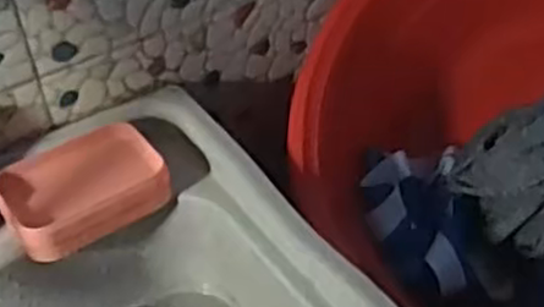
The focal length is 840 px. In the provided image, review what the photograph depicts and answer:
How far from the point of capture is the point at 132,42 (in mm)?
739

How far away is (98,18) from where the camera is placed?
70.8 centimetres

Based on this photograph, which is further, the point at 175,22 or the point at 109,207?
the point at 175,22

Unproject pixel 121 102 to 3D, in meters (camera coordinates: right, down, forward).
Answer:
(-0.131, -0.045, 0.765)

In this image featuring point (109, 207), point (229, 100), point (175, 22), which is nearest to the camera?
point (109, 207)

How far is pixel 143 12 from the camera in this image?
727mm

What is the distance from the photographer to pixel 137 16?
0.73m

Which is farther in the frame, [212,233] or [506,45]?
[506,45]

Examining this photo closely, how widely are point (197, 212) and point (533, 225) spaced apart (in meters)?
0.28

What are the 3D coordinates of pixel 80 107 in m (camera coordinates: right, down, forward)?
(-0.162, -0.040, 0.747)

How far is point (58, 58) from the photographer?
707 mm

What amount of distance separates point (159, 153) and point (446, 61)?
29.0 centimetres

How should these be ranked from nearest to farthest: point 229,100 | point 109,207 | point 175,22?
point 109,207 → point 175,22 → point 229,100

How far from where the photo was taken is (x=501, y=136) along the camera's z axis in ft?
2.48

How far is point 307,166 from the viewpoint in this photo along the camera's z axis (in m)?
0.72

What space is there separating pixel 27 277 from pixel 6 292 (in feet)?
0.06

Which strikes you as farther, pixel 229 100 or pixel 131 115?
pixel 229 100

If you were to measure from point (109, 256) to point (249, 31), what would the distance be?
0.805 feet

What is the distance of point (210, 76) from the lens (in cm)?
80.4

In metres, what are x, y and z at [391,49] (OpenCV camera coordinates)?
(0.113, -0.099, 0.787)

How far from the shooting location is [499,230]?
27.88 inches

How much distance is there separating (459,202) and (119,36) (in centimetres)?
33.2

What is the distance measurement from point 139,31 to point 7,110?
124 mm
